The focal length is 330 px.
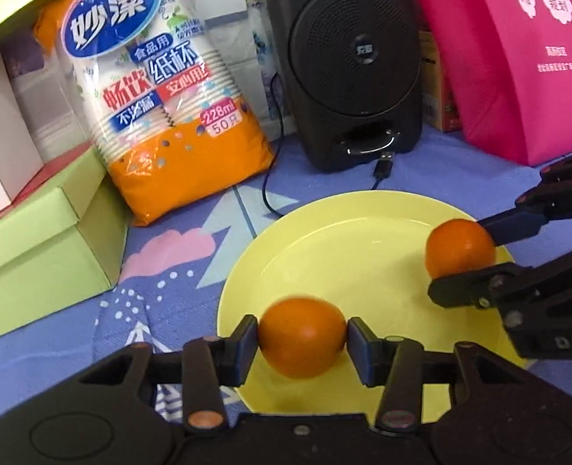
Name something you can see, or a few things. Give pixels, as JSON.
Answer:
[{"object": "desk", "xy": [23, 376]}]

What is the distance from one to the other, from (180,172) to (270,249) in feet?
0.365

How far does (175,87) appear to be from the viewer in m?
0.246

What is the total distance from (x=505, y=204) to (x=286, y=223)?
7.09 inches

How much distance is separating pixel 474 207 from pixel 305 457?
244 millimetres

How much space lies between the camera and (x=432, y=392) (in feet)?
0.438

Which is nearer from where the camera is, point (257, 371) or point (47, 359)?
point (257, 371)

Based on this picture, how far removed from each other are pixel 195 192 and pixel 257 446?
255mm

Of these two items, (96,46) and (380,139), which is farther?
(380,139)

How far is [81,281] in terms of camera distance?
0.221m

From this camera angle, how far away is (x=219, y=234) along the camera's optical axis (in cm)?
26.1

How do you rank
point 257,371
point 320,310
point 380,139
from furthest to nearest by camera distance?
point 380,139 > point 257,371 > point 320,310

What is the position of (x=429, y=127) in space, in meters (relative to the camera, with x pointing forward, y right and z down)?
(0.328, 0.158, -0.118)

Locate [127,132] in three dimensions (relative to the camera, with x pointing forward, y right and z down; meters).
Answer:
(0.242, -0.132, -0.084)

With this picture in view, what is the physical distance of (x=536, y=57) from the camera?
217mm

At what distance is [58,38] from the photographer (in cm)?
19.1

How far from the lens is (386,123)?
11.06 inches

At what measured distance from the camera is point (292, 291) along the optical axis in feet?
0.682
